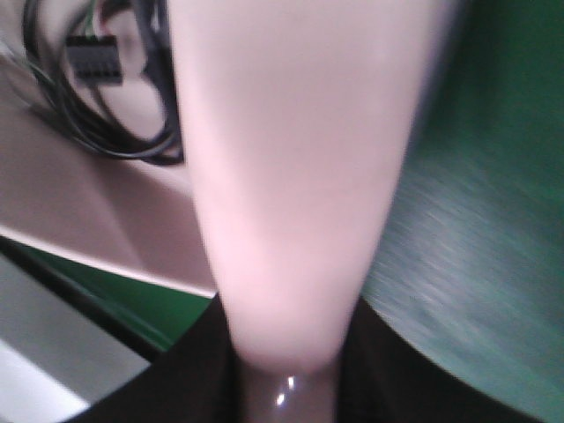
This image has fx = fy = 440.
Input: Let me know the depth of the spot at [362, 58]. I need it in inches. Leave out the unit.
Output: 2.6
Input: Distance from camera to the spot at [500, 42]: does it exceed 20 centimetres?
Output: no
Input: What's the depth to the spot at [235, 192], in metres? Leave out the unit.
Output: 0.078
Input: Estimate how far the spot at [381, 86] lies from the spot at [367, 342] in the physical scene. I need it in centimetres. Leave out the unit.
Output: 4.8
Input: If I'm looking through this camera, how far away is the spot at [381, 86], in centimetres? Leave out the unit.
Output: 7.1
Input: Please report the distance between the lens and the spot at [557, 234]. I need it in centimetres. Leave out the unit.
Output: 14.5
